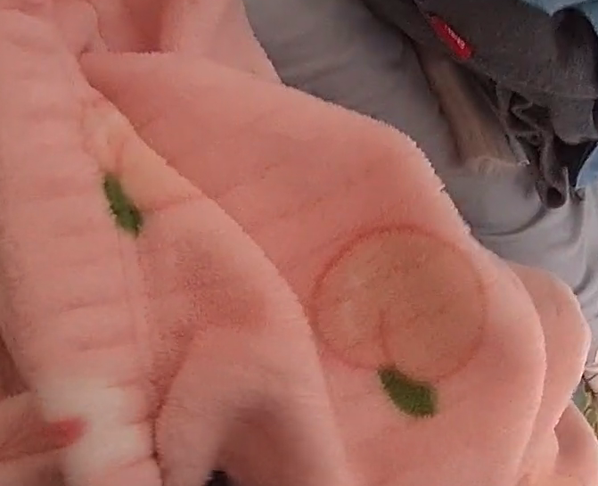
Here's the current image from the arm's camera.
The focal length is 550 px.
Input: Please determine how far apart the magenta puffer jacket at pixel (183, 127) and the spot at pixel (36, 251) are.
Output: not in the image
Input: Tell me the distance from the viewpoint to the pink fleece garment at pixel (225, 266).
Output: 11 cm
